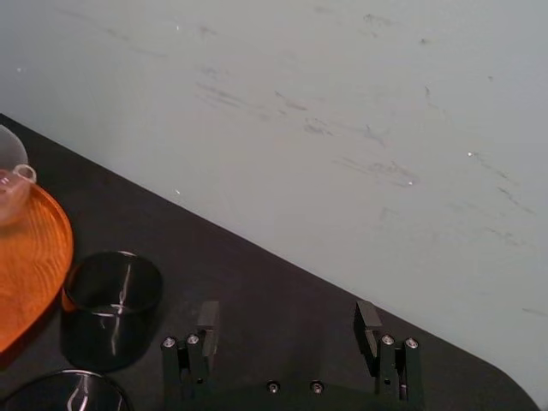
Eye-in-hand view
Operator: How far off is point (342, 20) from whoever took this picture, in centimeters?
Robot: 33.5 cm.
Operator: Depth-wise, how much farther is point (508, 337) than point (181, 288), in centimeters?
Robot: 5.7 cm.
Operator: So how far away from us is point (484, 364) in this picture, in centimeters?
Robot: 39.2 cm.
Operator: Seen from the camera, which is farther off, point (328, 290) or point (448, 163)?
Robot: Point (328, 290).
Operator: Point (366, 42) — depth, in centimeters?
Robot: 33.5 cm.
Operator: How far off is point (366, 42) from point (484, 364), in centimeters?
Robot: 38.6 cm.
